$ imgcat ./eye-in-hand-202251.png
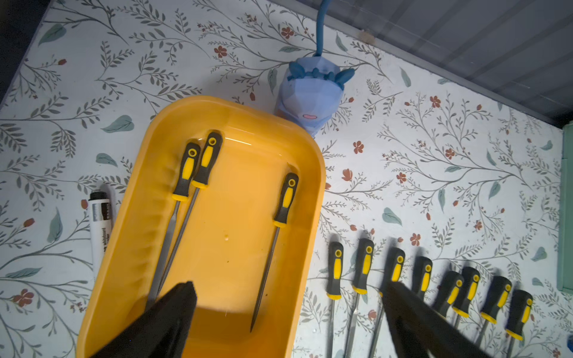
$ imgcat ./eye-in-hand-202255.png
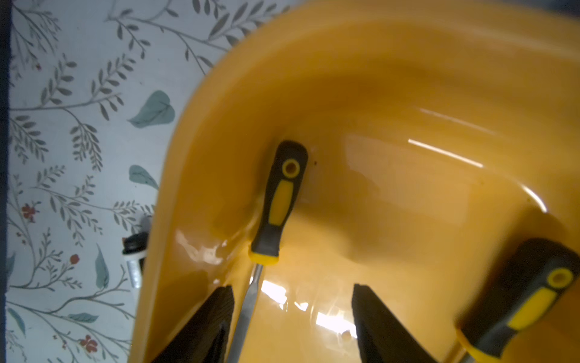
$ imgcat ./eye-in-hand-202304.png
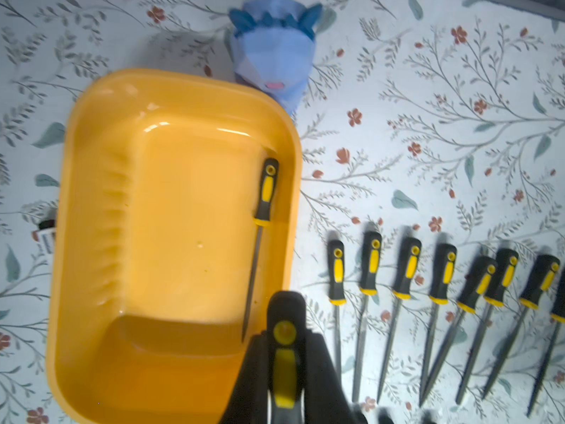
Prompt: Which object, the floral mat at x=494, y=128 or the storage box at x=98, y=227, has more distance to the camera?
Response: the floral mat

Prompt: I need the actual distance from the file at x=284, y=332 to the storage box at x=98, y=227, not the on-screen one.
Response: 18.5 cm

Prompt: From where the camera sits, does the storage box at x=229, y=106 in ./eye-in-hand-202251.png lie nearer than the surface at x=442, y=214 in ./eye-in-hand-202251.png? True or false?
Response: true

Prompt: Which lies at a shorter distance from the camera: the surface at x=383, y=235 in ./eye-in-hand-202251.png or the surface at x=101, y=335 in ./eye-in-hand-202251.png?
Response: the surface at x=101, y=335 in ./eye-in-hand-202251.png

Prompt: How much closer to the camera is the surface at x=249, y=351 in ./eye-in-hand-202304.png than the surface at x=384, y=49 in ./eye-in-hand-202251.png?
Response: 22.2 cm

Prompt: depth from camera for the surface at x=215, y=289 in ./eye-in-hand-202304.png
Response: 23.7 cm

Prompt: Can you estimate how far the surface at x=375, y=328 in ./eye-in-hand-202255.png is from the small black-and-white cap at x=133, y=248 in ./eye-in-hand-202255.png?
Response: 13.4 cm

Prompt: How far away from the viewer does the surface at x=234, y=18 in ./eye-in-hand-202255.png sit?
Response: 10.5 cm

